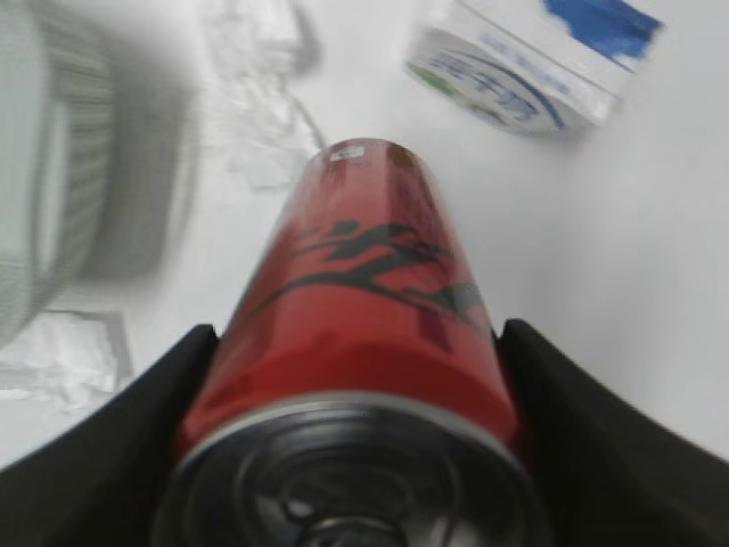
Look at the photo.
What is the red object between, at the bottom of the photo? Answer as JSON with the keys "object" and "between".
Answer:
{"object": "red can", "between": "the black gripper fingers"}
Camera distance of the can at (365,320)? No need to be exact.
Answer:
85 millimeters
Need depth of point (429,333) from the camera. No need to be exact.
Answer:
86 millimeters
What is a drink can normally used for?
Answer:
Holding a beverage
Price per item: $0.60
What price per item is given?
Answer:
The price given is $0.60 per item.
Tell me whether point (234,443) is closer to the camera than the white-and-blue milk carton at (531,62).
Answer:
Yes
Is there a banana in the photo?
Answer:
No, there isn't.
